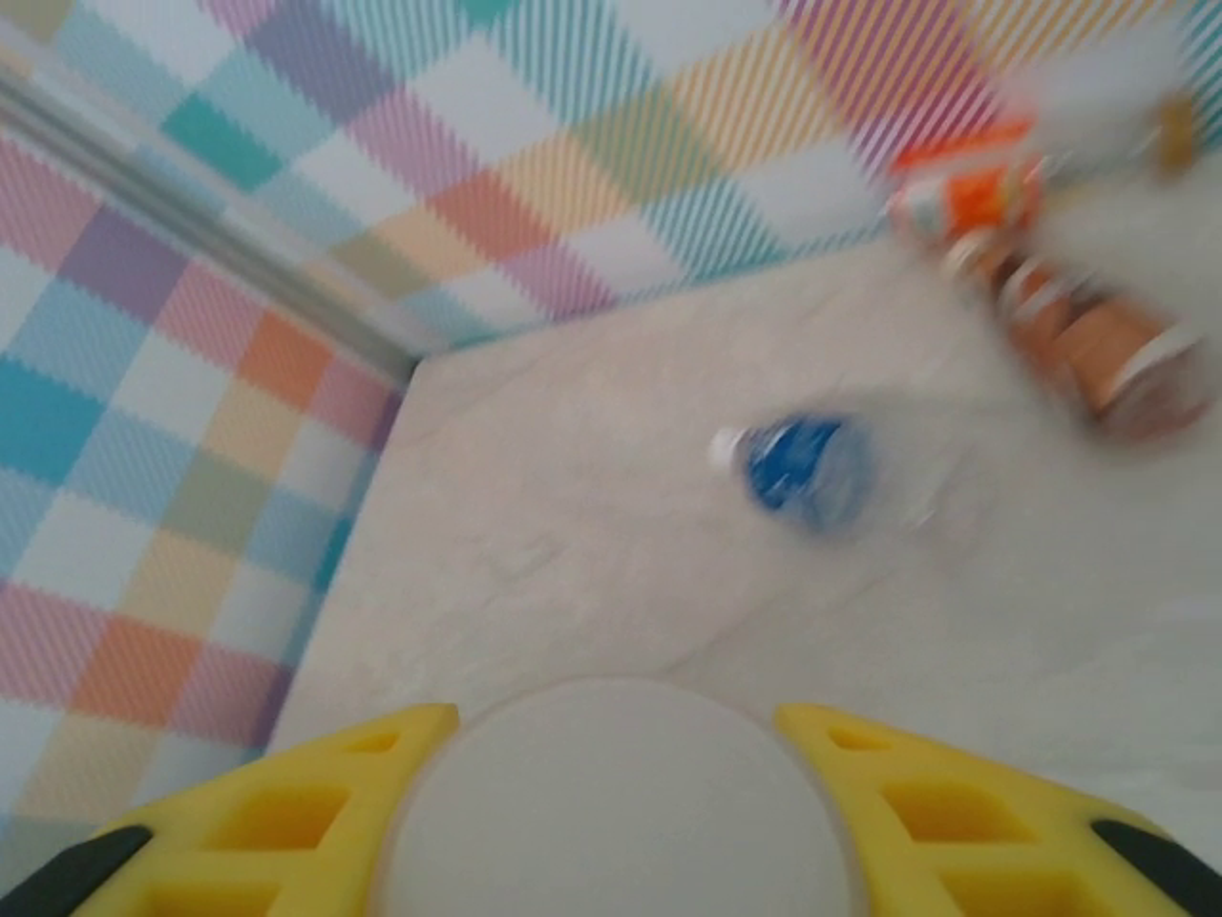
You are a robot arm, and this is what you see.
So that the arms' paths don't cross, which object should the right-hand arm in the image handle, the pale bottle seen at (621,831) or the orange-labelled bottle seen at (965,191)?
the orange-labelled bottle

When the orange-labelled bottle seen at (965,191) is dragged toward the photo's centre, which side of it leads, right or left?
left

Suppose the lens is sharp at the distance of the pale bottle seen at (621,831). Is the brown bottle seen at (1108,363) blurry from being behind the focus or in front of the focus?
behind the focus

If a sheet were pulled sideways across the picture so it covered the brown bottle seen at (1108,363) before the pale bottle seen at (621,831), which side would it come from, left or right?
right

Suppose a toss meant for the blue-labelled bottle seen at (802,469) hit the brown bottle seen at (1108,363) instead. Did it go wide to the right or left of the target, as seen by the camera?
right

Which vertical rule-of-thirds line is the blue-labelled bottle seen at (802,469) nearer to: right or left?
right

